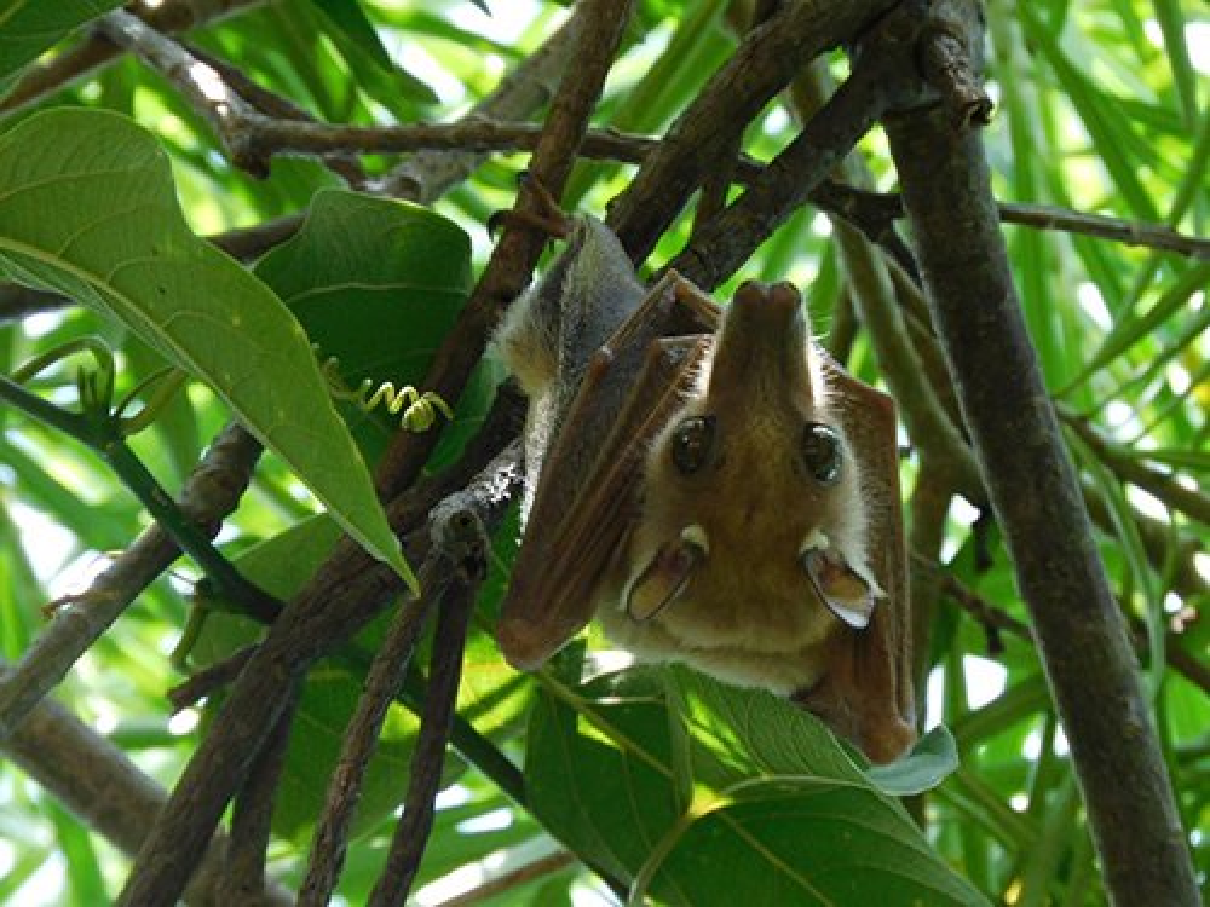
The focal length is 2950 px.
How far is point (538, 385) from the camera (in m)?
0.646
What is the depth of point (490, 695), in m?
0.687
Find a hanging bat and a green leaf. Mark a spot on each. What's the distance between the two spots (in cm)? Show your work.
Hanging bat: at (705, 489), depth ~ 65.3 cm
Green leaf: at (373, 291), depth ~ 64.3 cm
Gap across the image ~ 8.5 cm
Depth gap = 65.3 - 64.3 = 1.0 cm
Straight-line distance = sqrt(gap across the image**2 + depth gap**2) = sqrt(8.5**2 + 1.0**2) = 8.6 cm
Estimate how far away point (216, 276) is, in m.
0.504
